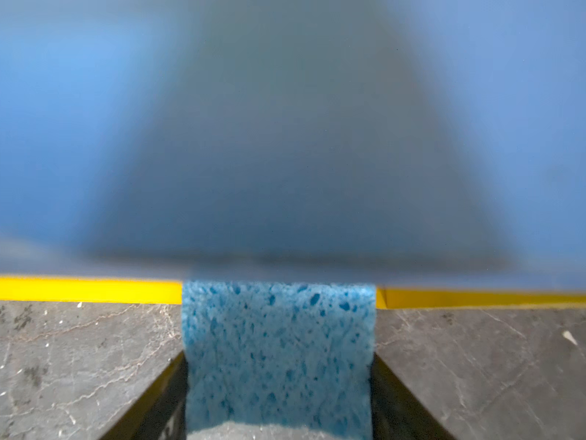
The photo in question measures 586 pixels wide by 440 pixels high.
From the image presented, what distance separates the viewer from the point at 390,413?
72mm

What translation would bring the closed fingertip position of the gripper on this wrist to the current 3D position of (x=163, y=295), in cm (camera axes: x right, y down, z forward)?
(-6.8, -1.0, 4.5)

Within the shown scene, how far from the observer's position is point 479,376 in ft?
0.488

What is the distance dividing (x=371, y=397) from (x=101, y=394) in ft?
0.476

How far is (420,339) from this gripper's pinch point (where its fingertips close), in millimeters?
102

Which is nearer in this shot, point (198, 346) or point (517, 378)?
point (198, 346)

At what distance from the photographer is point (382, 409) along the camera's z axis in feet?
0.247

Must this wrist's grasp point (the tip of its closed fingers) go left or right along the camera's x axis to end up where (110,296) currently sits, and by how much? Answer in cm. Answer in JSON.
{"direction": "left", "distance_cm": 9.8}

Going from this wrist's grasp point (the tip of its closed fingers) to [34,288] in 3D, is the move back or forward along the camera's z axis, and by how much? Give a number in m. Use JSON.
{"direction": "forward", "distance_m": 0.039}

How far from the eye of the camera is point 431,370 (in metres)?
0.148

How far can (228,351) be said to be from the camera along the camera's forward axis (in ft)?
0.282

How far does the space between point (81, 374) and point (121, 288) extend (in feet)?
0.164

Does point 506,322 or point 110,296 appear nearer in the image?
point 110,296

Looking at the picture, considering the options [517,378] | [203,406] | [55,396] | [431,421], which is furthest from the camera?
[517,378]

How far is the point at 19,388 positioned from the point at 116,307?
0.202 ft

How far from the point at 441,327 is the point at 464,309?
0.019 metres

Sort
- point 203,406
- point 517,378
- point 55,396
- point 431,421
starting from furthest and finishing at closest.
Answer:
point 517,378
point 55,396
point 203,406
point 431,421

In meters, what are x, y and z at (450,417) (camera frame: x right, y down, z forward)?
(0.086, 0.101, 0.141)

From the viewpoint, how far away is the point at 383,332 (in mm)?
152

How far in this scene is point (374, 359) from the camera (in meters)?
0.086

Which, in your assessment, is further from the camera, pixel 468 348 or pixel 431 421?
pixel 468 348

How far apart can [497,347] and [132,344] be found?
0.707ft

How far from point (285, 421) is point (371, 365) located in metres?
0.035

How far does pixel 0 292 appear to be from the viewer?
0.431 ft

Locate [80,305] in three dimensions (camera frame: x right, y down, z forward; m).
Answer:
(-0.130, 0.049, 0.143)

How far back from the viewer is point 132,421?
0.059 m

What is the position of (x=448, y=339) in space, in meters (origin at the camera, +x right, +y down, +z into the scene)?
(0.092, 0.067, 0.153)
